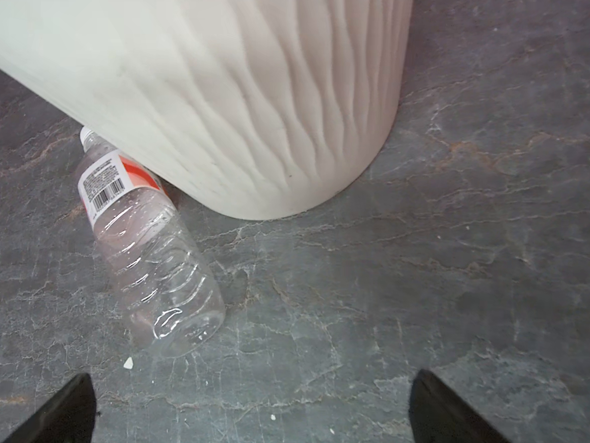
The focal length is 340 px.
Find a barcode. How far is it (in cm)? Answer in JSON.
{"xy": [113, 189], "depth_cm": 26.9}
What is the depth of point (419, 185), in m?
0.246
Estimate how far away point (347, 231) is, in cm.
25.4
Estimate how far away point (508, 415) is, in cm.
18.5
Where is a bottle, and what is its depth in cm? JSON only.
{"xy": [164, 284], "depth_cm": 22.2}
